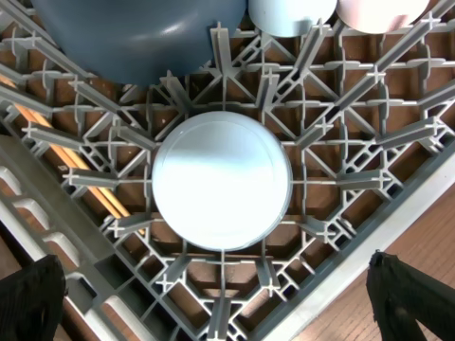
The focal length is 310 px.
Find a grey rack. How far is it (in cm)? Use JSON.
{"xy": [114, 280], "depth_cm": 27.0}
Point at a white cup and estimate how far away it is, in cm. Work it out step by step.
Position in the image: (284, 18)
Edge pixels: (251, 18), (329, 18)
Apparent size = 329 - 251 = 78 px
Real size ≈ 6.4 cm
Distance = focal length · real size / apparent size = 310 · 6.4 / 78 = 25.4 cm
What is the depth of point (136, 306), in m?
0.265
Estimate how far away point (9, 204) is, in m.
0.236
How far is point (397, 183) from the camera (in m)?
0.284
